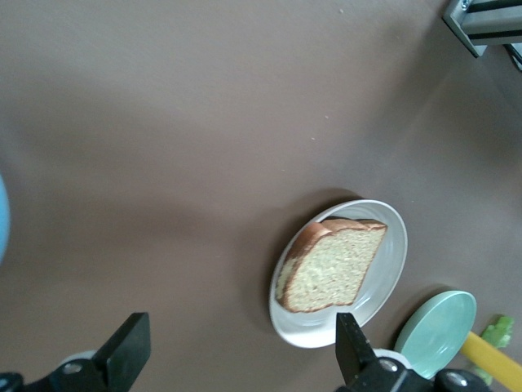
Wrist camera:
The bread slice at (329,259) lies to the gripper's right.
The along-axis distance from the fingertips to the bread slice at (329,259) works out to 6 in.
